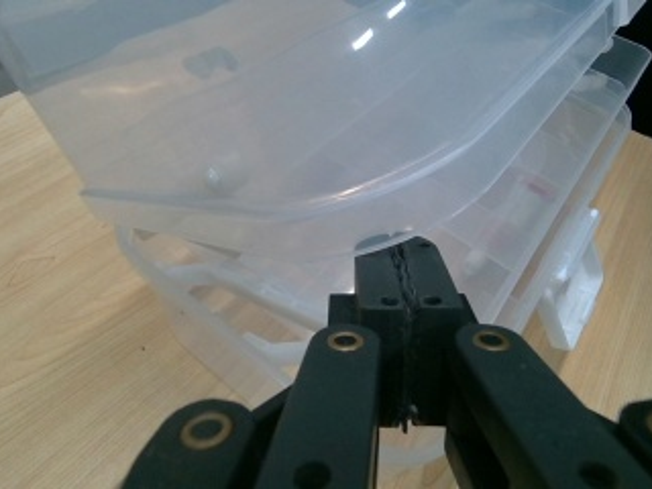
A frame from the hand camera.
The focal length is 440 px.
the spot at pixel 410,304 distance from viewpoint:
85 millimeters.
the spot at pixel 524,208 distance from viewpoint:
359 millimeters.
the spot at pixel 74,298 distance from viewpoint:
302 millimeters.
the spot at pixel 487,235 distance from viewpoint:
346 millimeters.
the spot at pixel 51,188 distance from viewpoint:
360 millimeters.
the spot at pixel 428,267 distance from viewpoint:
94 millimeters.
